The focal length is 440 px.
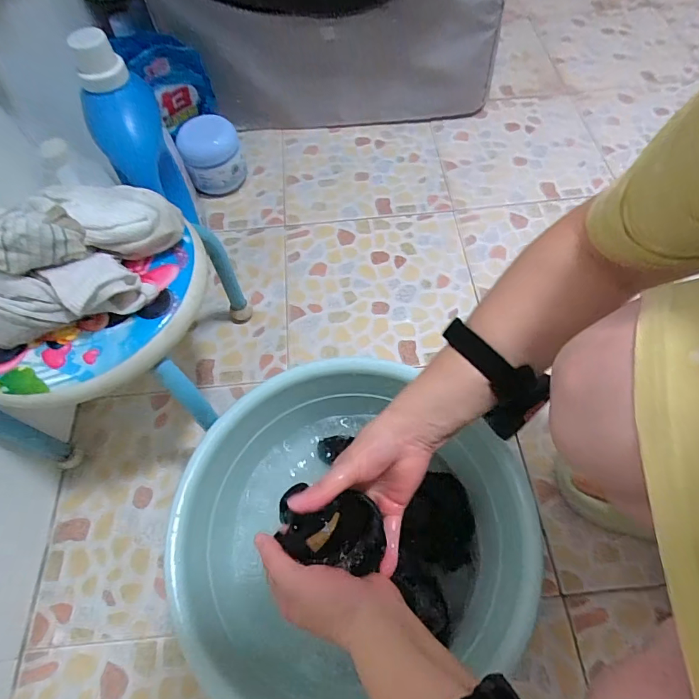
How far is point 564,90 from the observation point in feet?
3.155

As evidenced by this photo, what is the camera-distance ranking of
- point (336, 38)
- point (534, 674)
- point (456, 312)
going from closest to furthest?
point (534, 674) < point (456, 312) < point (336, 38)

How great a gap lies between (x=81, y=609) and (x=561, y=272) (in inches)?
24.55

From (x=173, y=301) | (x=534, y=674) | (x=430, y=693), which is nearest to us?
(x=430, y=693)

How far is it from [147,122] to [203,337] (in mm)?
319

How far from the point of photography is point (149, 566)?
535 millimetres

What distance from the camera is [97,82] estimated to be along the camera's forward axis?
1.866 feet

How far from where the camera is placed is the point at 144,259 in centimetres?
43.0

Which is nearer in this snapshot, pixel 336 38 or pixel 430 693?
pixel 430 693

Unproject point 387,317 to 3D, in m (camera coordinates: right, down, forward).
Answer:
(0.061, -0.052, 0.702)

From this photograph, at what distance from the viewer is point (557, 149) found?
0.869 m

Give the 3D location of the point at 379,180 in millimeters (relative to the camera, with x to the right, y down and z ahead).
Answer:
(58, -327, 852)

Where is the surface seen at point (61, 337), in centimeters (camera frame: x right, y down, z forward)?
(-25.6, -1.0, 39.2)

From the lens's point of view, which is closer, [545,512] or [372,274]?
[545,512]

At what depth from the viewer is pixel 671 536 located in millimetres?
188

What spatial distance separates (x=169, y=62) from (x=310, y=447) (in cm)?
67.1

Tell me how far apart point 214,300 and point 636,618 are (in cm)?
70.2

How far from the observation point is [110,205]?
0.414 metres

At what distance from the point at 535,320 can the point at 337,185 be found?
0.622 metres

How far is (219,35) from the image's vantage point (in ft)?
2.556

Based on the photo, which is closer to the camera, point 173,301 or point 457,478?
point 173,301

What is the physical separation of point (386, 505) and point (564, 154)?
2.577 ft

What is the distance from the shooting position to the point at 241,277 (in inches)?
29.30
